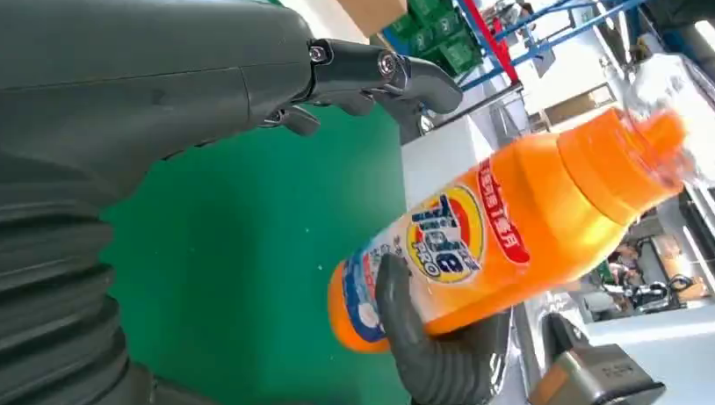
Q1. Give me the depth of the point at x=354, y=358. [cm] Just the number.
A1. 48.9

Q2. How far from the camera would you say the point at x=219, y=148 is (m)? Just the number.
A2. 0.442

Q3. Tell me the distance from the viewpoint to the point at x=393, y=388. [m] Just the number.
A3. 0.528

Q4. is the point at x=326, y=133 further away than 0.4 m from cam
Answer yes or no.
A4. yes

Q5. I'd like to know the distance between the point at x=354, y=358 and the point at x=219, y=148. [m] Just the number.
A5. 0.313

